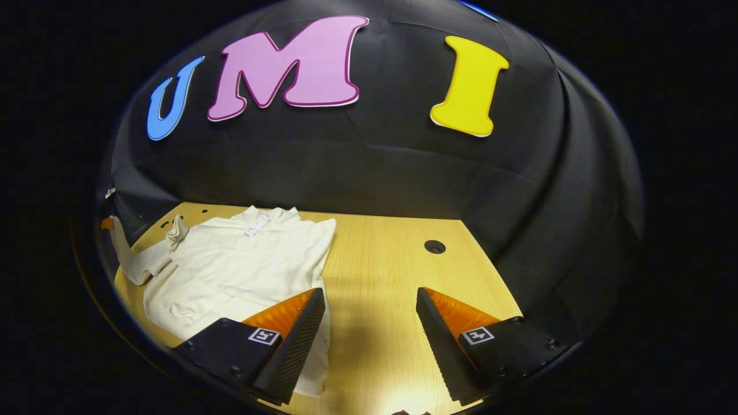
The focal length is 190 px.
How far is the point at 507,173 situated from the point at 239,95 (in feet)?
2.353

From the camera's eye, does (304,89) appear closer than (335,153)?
Yes

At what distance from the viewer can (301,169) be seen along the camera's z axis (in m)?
0.409

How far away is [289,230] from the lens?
0.410 metres

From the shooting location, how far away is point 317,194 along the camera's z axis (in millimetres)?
474

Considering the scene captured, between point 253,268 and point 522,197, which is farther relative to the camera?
point 522,197

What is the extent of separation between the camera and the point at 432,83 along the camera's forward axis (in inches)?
10.72

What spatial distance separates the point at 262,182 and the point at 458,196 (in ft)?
1.803

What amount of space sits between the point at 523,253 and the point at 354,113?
0.660 metres

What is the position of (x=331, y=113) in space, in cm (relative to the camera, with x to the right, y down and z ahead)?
(-7.5, -22.2, 31.3)

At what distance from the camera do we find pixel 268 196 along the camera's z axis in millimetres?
473

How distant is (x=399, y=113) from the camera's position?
323mm

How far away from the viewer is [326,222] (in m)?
0.390

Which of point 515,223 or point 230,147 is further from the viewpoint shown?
point 515,223

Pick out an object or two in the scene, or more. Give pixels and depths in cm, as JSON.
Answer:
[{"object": "wooden table", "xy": [386, 271], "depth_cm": 34.7}]

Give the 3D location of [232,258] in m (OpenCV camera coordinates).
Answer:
(-0.290, 0.110, 0.300)

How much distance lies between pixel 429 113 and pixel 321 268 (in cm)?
41.5

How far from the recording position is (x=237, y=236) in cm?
37.2
